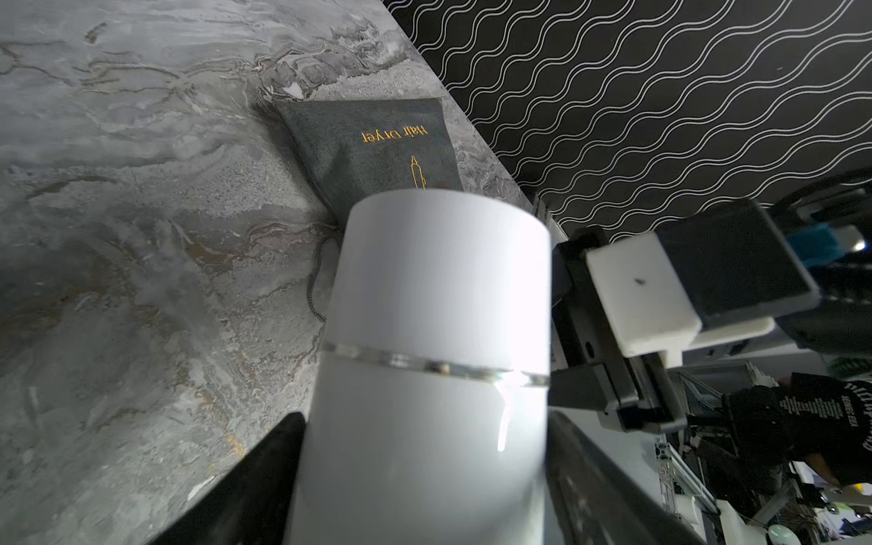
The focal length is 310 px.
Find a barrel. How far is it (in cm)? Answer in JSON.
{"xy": [439, 329], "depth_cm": 6.7}
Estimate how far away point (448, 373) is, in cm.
6.5
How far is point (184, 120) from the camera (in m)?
0.244
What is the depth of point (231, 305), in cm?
22.6
